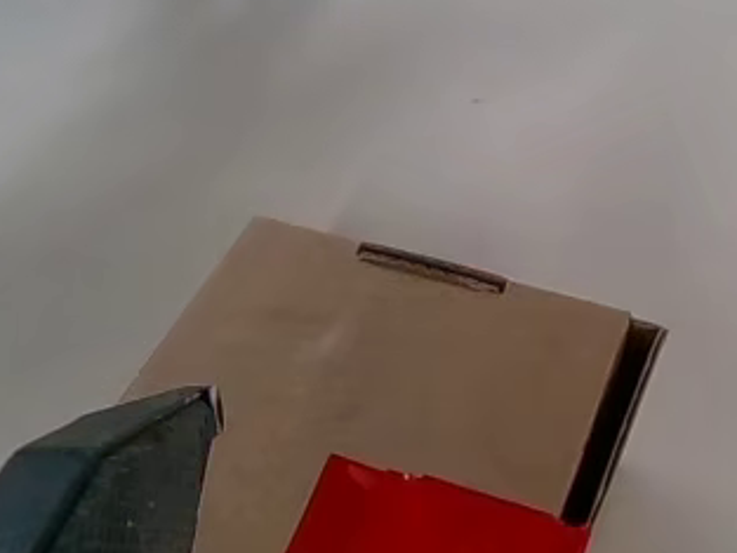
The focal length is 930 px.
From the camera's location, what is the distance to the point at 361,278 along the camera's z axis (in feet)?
0.618

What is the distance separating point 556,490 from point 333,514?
3.7 cm

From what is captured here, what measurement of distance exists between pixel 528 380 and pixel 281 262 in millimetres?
59

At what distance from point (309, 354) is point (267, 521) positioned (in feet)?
0.116

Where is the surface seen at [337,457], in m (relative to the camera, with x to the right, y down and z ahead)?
(-0.005, 0.031, 0.160)

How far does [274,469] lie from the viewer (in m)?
0.160

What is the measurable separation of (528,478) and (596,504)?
0.012m

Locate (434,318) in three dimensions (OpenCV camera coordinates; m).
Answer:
(0.013, 0.008, 0.178)

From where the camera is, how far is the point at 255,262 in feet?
0.642

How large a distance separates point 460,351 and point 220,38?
229mm

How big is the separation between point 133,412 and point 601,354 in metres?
0.099

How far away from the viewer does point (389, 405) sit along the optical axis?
0.166m

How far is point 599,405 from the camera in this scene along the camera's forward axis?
16.0 centimetres

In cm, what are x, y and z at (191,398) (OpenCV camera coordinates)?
(-1.8, 1.3, 10.0)

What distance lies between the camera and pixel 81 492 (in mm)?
72

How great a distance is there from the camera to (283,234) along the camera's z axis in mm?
200

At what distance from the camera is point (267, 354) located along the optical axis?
0.179 m

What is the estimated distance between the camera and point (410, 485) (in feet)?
0.502
